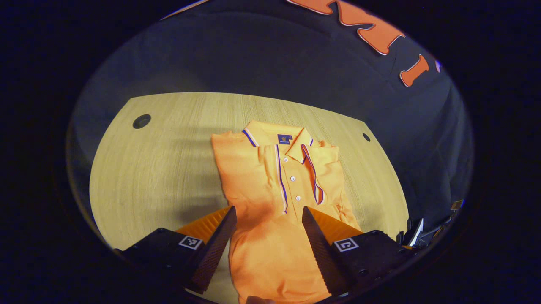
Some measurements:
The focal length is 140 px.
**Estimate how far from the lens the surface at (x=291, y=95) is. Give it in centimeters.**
roughly 42.5 cm

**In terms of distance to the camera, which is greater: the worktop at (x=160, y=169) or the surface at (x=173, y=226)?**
the worktop at (x=160, y=169)

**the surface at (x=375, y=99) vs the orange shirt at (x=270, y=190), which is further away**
the surface at (x=375, y=99)

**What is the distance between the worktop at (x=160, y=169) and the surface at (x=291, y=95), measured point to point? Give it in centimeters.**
roughly 45.3 cm

